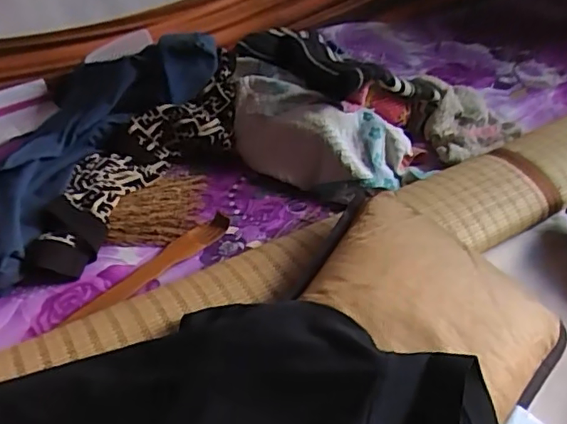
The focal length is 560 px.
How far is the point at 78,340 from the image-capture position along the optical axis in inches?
20.61

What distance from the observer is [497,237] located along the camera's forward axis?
713mm

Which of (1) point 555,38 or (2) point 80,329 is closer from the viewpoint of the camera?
(2) point 80,329

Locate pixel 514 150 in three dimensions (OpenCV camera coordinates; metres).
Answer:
(0.329, -0.088, 0.803)

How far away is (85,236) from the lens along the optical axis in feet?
2.226

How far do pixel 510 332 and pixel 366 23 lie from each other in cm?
93.5

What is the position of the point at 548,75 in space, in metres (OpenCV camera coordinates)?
(0.537, -0.278, 1.143)

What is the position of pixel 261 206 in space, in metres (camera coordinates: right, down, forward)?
(-0.032, -0.008, 0.798)

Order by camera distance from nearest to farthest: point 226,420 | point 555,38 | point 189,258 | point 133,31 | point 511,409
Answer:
point 226,420
point 511,409
point 189,258
point 133,31
point 555,38

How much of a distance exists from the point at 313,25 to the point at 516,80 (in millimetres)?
443

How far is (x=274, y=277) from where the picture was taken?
23.53 inches

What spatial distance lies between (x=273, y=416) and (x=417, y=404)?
10.8 centimetres

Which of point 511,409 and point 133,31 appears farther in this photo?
point 133,31

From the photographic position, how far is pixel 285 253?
0.623 m

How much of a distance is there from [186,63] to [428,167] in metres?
0.406

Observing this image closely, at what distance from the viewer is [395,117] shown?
0.900 m

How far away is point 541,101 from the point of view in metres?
1.053

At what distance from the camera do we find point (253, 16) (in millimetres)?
1153

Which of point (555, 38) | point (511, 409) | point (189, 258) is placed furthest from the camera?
point (555, 38)

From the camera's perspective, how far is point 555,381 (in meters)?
0.560

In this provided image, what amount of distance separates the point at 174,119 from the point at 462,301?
1.636 feet

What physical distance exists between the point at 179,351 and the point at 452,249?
297 millimetres
